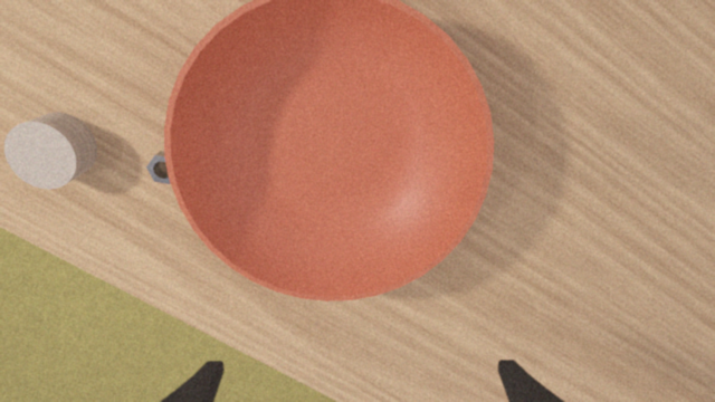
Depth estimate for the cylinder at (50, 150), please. I'd estimate 0.260 m.
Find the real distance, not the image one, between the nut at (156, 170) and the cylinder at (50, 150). 0.053 m or so.
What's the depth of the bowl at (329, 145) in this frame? The bowl at (329, 145) sits about 0.278 m away.
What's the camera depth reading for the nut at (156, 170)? Looks like 0.283 m.
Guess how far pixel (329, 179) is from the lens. The camera is 0.285 m from pixel (329, 179).
